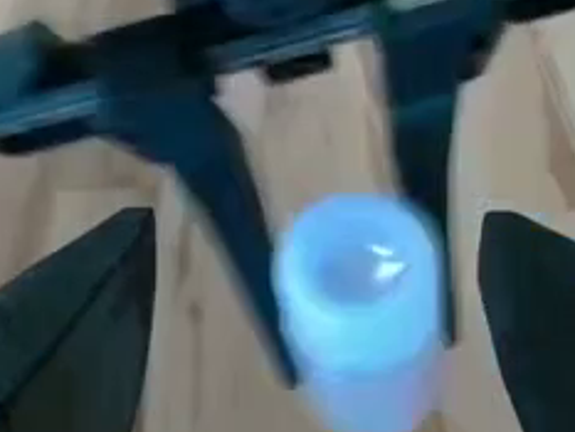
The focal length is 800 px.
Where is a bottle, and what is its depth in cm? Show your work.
Position in the image: (356, 307)
Edges: (281, 323), (441, 316)
Span in pixels = √((441 − 281)² + (323 − 316)²) = 160 px
True span ≈ 3.1 cm
Depth = focal length × true span / span in pixels = 800 × 3.1 / 160 = 15.5 cm
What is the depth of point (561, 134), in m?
0.343
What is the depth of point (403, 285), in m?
0.151
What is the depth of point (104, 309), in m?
0.079
